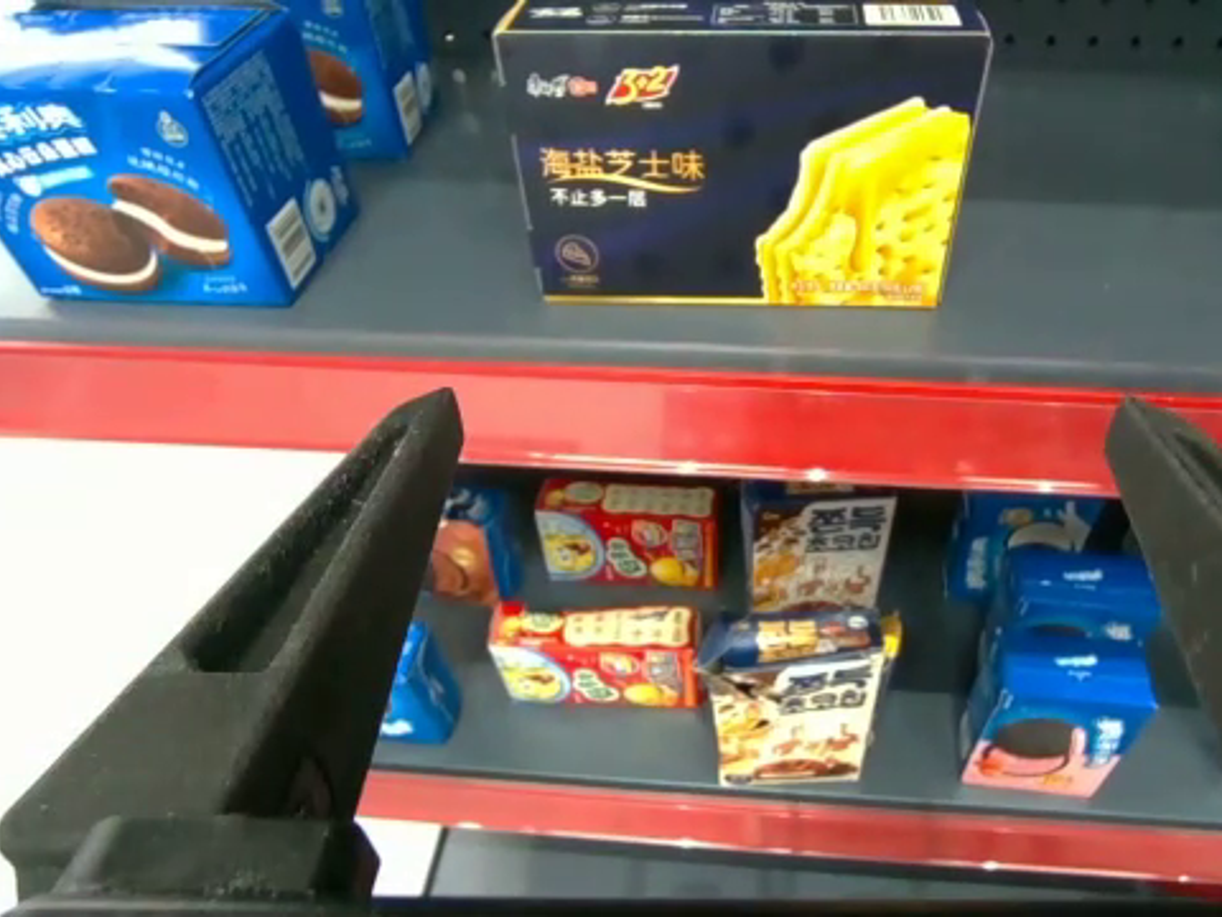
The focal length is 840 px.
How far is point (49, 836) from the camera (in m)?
0.065
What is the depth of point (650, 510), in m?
0.637
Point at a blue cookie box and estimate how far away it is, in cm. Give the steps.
Location: (426, 701)
Endpoints: (414, 743), (439, 647)
Apparent size = √((439 - 414)² + (743 - 647)²) = 99 px
Actual size ≈ 7.4 cm
Depth = focal length × actual size / apparent size = 840 × 7.4 / 99 = 62.8 cm
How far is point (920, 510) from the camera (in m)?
0.755
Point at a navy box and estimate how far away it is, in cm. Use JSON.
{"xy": [126, 126], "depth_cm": 27.7}
